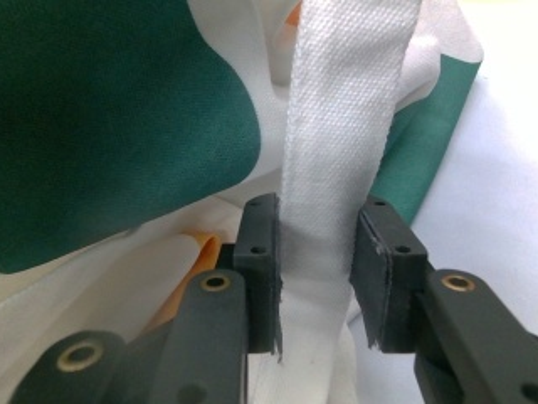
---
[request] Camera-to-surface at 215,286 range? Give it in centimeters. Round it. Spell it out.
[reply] Seven centimetres.
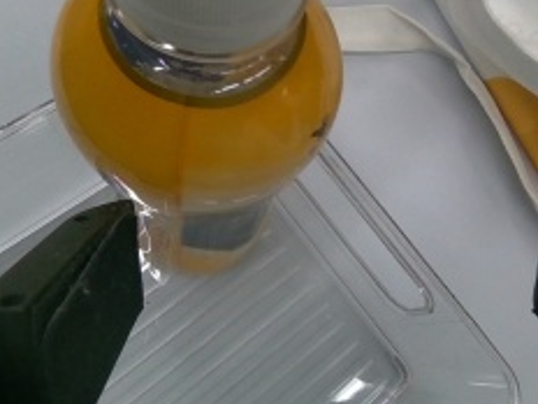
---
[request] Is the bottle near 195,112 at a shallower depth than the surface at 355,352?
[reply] Yes.
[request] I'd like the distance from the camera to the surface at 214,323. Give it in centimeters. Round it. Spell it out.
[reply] Twenty-two centimetres.
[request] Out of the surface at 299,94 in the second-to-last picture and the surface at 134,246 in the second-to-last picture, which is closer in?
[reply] The surface at 299,94 in the second-to-last picture.
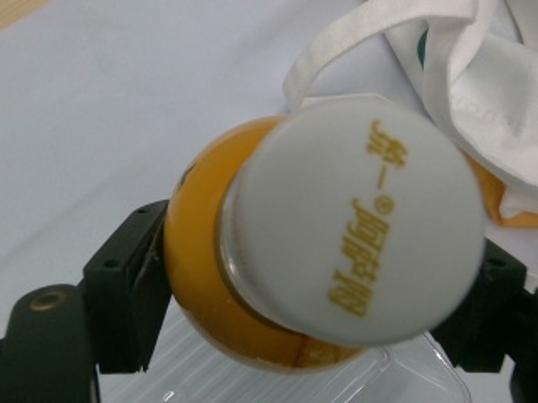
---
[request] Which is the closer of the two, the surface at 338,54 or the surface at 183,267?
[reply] The surface at 183,267.
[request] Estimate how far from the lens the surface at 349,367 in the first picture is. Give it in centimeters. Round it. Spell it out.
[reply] Fifteen centimetres.
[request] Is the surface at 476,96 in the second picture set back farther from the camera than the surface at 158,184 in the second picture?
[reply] Yes.
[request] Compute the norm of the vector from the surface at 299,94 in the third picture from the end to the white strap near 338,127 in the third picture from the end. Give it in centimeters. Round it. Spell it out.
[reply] One centimetre.
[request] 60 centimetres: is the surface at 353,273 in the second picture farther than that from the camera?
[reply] No.
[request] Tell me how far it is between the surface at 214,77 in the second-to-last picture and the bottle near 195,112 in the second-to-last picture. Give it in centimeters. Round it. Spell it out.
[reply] One centimetre.
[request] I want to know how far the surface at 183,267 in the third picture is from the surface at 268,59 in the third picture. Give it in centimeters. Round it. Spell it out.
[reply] Twenty-three centimetres.
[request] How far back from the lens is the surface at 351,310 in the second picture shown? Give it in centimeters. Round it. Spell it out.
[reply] Twenty-three centimetres.
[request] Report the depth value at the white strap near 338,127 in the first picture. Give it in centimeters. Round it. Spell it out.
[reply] Eight centimetres.
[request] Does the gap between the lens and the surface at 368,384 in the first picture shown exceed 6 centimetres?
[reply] Yes.
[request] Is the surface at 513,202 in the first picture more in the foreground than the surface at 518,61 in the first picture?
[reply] Yes.
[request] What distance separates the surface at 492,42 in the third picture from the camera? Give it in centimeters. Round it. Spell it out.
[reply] Twenty-four centimetres.
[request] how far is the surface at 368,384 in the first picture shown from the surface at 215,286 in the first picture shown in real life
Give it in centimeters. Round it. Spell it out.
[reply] Eleven centimetres.
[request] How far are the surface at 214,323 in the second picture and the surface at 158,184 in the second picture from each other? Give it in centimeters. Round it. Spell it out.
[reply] Thirteen centimetres.
